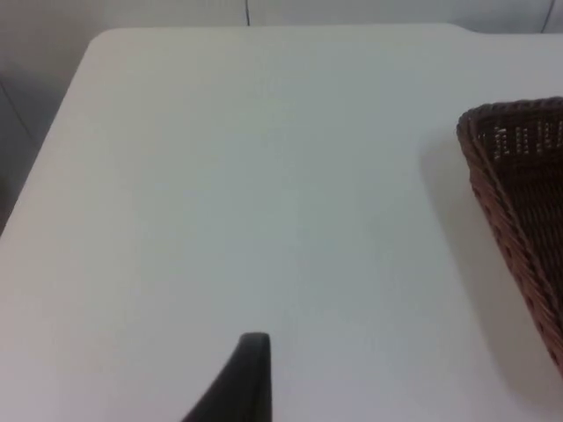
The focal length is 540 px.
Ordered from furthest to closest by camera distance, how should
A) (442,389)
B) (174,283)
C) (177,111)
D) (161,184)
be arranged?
(177,111)
(161,184)
(174,283)
(442,389)

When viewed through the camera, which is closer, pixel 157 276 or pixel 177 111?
pixel 157 276

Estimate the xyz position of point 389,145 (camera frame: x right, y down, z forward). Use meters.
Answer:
(0.113, -0.081, 0.583)

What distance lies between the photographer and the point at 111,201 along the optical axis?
0.545 m

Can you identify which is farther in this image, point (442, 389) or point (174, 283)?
point (174, 283)

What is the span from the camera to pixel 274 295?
47.0cm

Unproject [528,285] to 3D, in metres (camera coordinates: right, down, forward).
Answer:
(0.192, 0.051, 0.429)

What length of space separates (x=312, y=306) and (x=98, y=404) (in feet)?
0.606

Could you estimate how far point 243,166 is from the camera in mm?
570

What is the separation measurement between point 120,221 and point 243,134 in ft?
0.545

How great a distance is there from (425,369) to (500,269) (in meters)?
0.122

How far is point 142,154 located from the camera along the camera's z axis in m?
0.587

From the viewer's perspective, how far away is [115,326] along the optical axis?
45.7 centimetres

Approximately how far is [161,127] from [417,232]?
30.9 cm

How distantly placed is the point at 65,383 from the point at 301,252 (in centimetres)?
22.3

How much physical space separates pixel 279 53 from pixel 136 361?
0.435 m

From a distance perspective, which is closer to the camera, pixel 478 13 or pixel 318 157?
pixel 318 157

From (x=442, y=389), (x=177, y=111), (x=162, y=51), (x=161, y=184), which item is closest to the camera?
(x=442, y=389)

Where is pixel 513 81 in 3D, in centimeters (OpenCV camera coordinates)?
(27.0, -16.5, 64.4)

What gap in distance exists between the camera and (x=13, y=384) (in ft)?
1.406

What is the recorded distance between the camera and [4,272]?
49.6 cm

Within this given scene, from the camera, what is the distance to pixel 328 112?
62.1 cm

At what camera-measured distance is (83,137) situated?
60.8 centimetres
